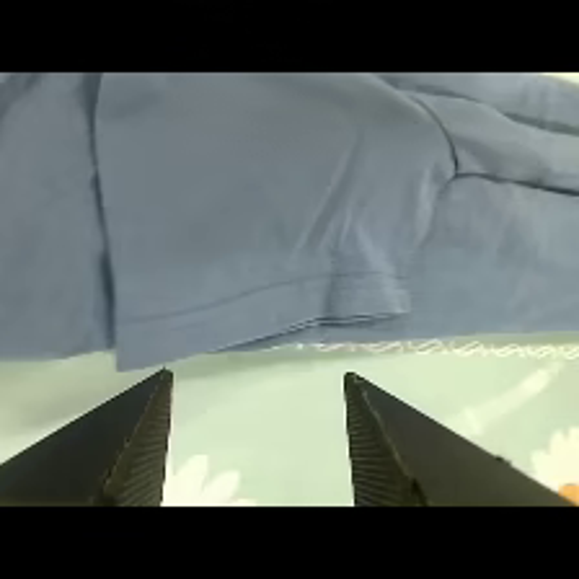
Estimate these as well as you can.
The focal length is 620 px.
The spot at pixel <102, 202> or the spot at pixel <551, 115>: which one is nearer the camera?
the spot at pixel <102, 202>
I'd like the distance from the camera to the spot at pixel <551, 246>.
0.404 m
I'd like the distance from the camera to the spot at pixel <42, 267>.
0.258 m
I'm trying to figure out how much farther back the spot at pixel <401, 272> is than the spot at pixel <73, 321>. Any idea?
0.082 m
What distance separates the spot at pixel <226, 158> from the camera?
0.295 m
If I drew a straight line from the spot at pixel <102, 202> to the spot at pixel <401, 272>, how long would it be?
0.168 m
